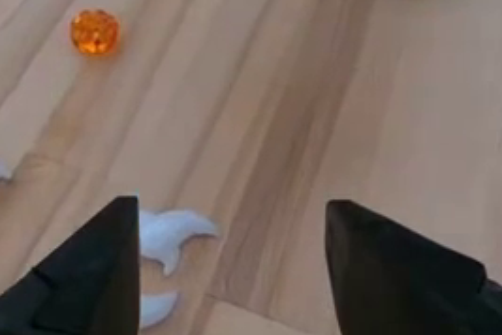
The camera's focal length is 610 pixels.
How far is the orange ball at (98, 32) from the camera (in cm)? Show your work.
Physical size ≈ 2.3 cm
Edge pixels: (70, 32), (119, 32)
Size in pixels = 119 - 70 = 49 px
Distance = focal length · physical size / size in pixels = 610 · 2.3 / 49 = 28.6 cm
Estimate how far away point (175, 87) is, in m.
0.277
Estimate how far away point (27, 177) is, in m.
0.250
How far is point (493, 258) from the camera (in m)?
0.232
